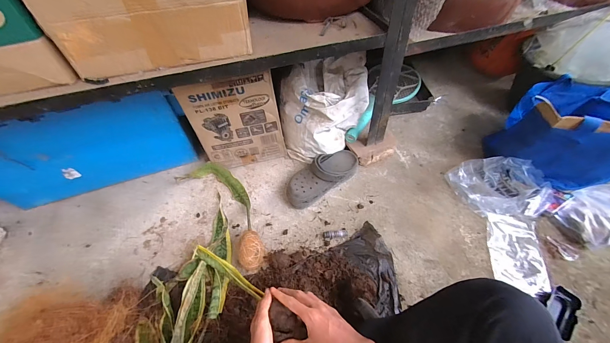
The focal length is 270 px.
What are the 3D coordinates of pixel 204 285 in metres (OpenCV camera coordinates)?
(-0.243, 0.275, 0.643)

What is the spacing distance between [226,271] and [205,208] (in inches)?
12.37

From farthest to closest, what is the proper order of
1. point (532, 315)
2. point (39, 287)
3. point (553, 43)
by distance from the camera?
point (553, 43) → point (39, 287) → point (532, 315)

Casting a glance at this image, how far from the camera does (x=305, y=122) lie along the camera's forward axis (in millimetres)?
769

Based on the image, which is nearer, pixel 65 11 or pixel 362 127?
pixel 65 11

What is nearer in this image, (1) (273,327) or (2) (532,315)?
(2) (532,315)

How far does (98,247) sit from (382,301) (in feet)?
2.481

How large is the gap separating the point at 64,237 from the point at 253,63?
29.46 inches

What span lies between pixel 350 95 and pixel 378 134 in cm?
13.9

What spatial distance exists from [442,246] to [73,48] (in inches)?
33.93

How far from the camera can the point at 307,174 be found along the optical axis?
74.4 centimetres

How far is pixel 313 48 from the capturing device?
531 mm

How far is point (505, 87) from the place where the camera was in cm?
94.0

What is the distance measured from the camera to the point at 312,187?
0.726 meters

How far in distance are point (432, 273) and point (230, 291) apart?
481mm

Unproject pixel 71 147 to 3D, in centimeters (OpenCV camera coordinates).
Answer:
(-63.6, -6.4, 72.4)

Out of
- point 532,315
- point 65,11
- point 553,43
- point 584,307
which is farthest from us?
point 553,43

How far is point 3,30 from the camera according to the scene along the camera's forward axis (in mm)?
395

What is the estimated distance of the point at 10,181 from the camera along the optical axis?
69.4cm

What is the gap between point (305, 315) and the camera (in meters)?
0.430

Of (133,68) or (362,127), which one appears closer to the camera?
(133,68)

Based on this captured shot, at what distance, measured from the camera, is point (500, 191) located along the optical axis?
754 mm

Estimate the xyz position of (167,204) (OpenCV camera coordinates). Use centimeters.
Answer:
(-41.1, 9.9, 79.9)
